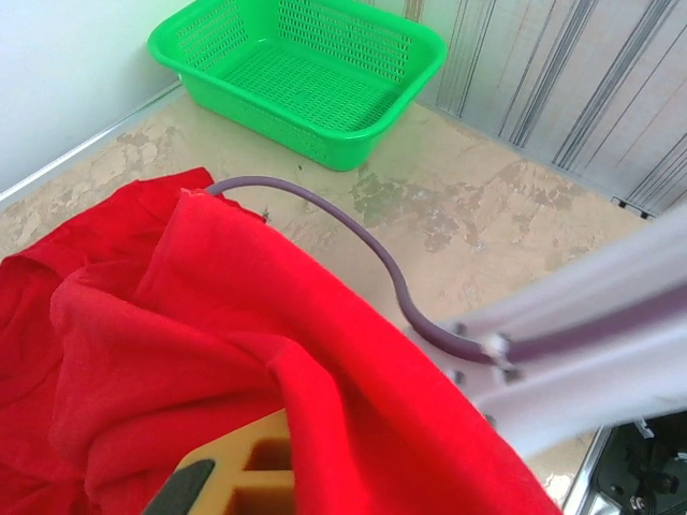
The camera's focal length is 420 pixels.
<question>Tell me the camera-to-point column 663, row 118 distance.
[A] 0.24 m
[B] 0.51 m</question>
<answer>B</answer>
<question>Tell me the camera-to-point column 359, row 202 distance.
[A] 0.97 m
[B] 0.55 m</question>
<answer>B</answer>
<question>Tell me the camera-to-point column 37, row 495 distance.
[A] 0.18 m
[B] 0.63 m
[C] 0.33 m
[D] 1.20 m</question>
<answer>C</answer>
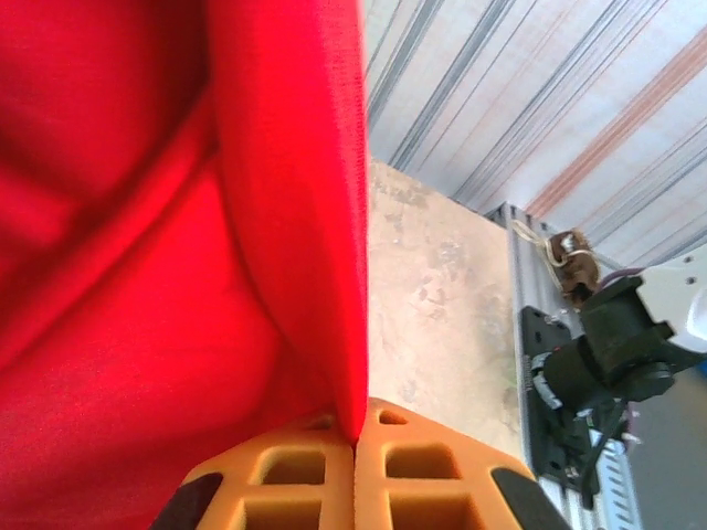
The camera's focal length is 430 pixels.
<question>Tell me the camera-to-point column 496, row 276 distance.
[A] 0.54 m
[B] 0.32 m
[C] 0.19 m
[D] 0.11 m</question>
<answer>A</answer>
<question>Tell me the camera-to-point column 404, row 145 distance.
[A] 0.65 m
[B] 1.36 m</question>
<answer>A</answer>
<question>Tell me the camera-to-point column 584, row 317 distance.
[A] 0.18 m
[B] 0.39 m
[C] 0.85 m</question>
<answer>B</answer>
